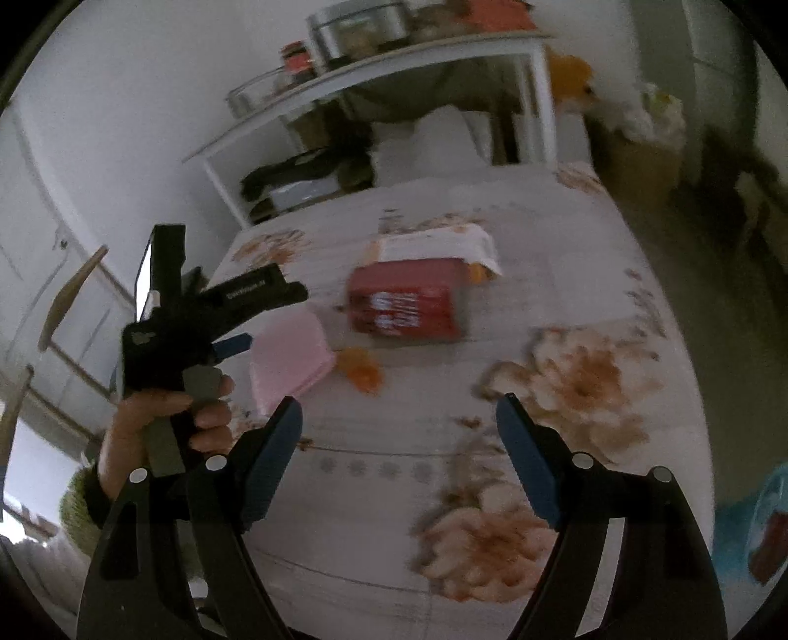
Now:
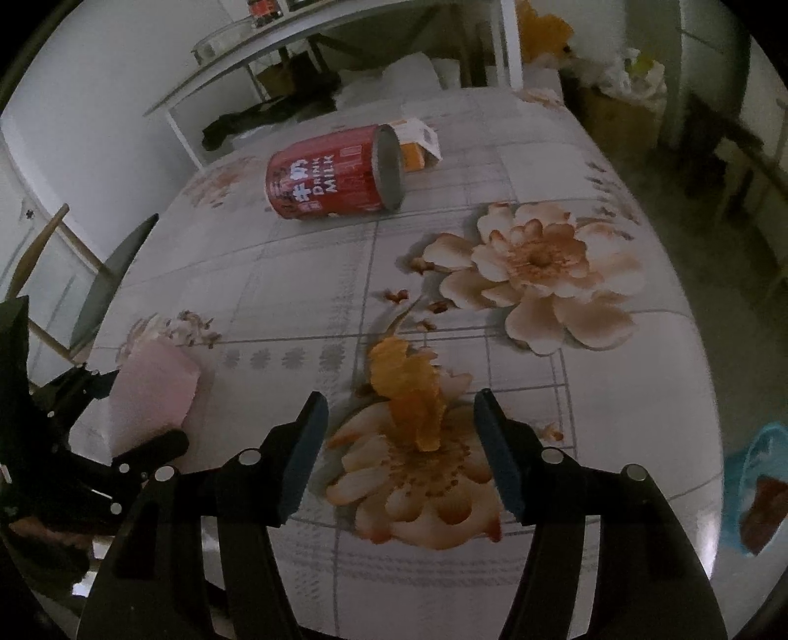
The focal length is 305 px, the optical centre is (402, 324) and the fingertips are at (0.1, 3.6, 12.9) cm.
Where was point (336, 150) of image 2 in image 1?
[417, 288]
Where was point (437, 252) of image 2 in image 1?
[502, 381]
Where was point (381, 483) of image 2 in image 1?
[463, 562]
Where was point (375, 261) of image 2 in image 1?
[450, 387]
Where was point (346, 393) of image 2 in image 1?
[436, 500]
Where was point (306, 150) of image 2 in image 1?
[388, 282]
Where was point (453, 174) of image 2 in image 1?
[509, 290]
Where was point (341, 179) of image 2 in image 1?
[422, 317]
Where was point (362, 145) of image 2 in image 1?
[442, 289]
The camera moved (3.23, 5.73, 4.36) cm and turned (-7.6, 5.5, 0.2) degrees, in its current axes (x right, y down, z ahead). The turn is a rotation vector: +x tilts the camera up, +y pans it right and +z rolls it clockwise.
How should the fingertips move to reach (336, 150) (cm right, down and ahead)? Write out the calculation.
Same point in image 1: (417, 288)
Lens distortion: too large to triangulate
Estimated depth ≈ 16.7 cm
Right of the camera ≈ -4.2 cm
Down from the camera ≈ -11.0 cm
Offset = (right, down, depth) − fingertips = (-4.2, -11.0, 16.7) − (0.1, 3.6, 12.9) = (-4.3, -14.6, 3.8) cm
Would closing now pinch that exact spot? no
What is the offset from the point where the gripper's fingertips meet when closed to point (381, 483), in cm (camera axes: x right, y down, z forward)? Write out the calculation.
Same point in image 1: (463, 562)
Lens distortion: too large to triangulate
Estimated depth ≈ 11.7 cm
Right of the camera ≈ -0.9 cm
Down from the camera ≈ 6.8 cm
Offset = (right, down, depth) − fingertips = (-0.9, 6.8, 11.7) − (0.1, 3.6, 12.9) = (-1.0, 3.2, -1.2) cm
Would closing now pinch that exact spot? no
